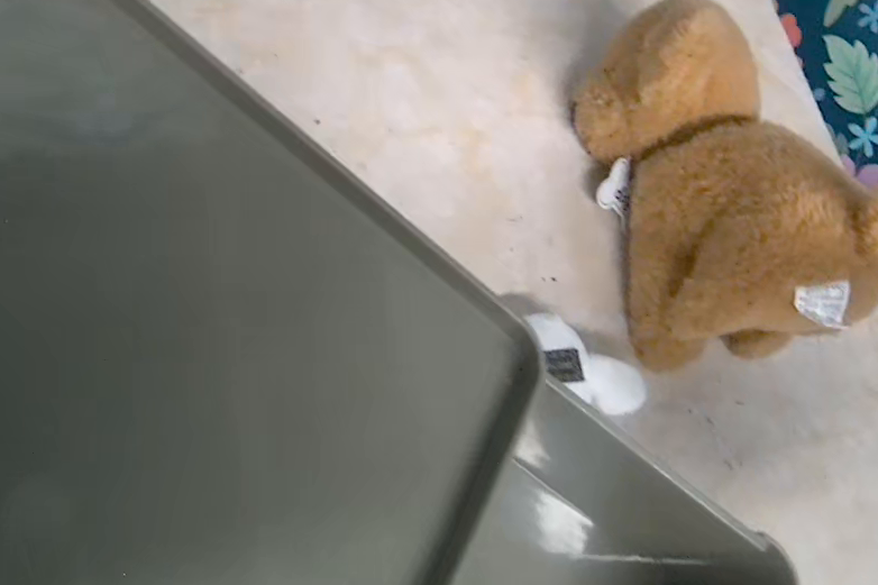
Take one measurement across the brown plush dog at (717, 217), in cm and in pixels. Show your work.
Actual span ≈ 19.3 cm
Opposite edges: (578, 93), (807, 297)
Span in the image = sqrt((807 - 578)^2 + (297 - 93)^2) = 307 px
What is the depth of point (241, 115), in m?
0.201
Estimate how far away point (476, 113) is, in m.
0.519
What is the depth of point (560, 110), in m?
0.552
